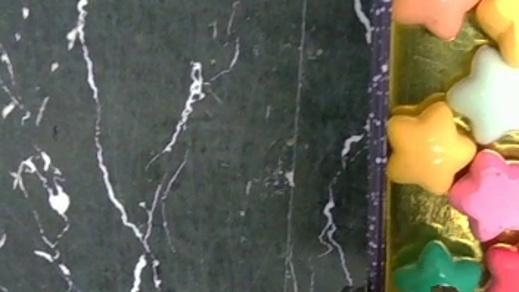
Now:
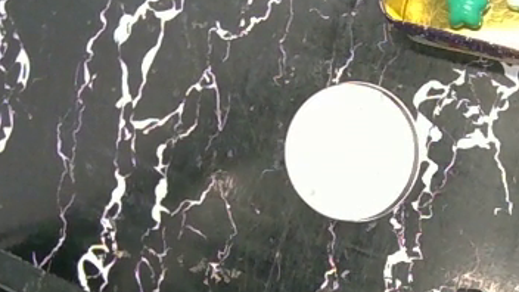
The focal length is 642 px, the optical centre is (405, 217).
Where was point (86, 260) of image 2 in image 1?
out of view
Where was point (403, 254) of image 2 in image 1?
out of view
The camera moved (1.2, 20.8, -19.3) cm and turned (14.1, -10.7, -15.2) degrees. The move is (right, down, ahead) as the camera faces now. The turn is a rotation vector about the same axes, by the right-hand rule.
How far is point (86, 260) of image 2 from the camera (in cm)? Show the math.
Same point in image 1: out of view, so can't triangulate
Estimated depth ≈ 45.4 cm
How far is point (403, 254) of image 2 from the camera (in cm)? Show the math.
Same point in image 1: out of view, so can't triangulate
Estimated depth ≈ 39.3 cm
